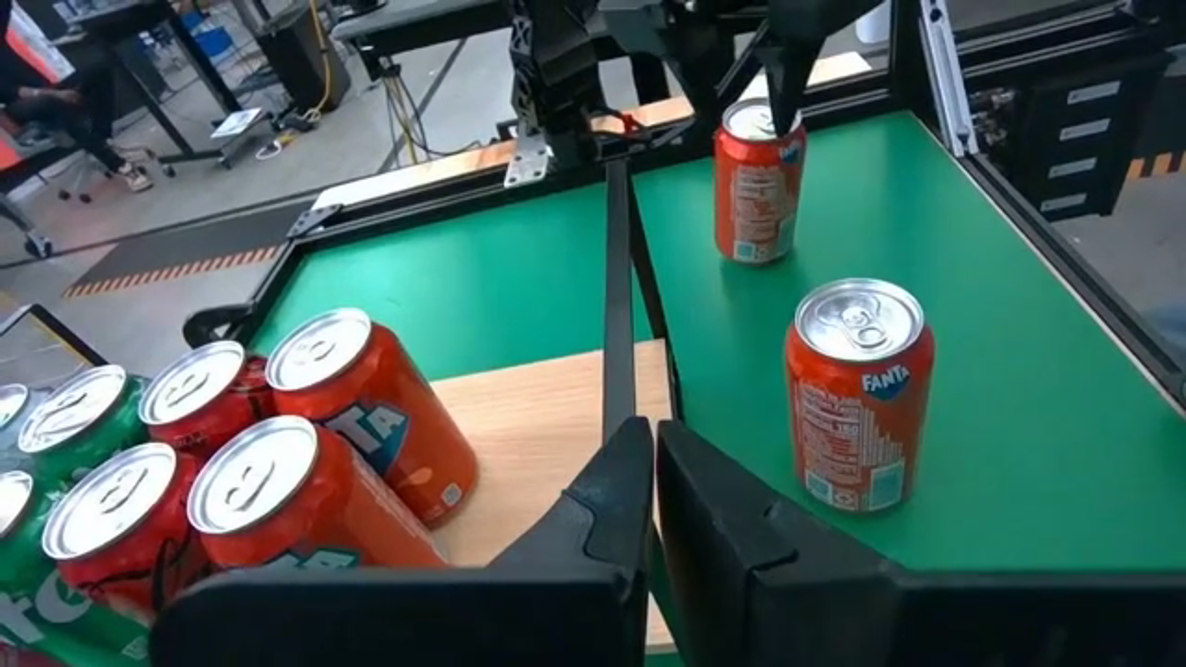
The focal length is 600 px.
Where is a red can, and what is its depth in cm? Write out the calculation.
Location: (760, 156)
Edges: (760, 99), (760, 262)
Span in pixels = 262 − 99 = 163 px
True span ≈ 12.5 cm
Distance = focal length × true span ÷ span in pixels = 600 × 12.5 ÷ 163 = 46.0 cm
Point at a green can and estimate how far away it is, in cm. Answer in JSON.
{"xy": [84, 425], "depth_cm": 29.5}
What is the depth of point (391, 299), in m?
0.621
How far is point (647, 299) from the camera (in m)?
0.387
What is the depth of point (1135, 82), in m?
0.585
